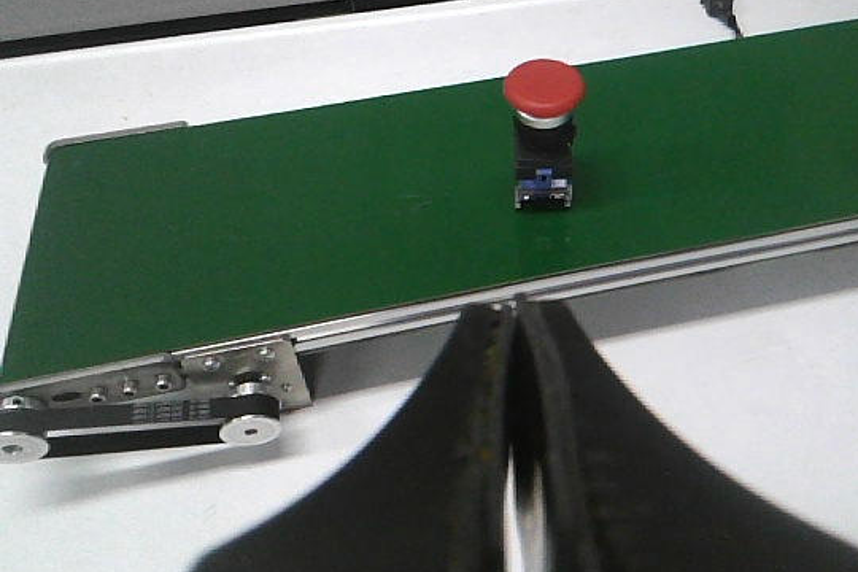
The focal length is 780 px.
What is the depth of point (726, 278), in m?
0.459
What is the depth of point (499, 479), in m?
0.076
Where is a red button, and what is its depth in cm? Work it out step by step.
Location: (545, 89)
Opposite edges: (504, 88), (585, 88)
Span in the image = 585 - 504 = 81 px
True span ~ 3.7 cm
Depth = focal length * true span / span in the image = 780 * 3.7 / 81 = 35.6 cm
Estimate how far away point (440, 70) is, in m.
0.586
